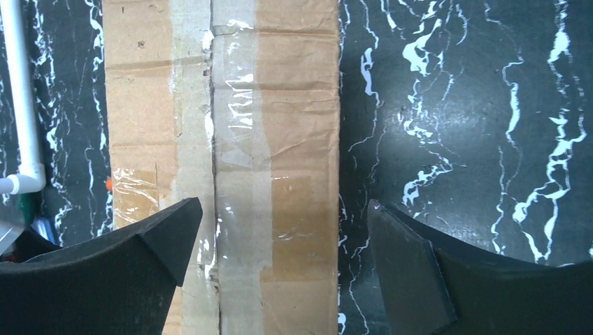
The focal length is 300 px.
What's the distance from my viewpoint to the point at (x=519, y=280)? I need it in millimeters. 50
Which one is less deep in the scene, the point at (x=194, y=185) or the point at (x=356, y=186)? point at (x=194, y=185)
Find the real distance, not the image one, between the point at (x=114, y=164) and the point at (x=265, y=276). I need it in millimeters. 107
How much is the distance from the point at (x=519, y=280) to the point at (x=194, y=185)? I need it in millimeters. 149
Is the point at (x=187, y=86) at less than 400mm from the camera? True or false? True
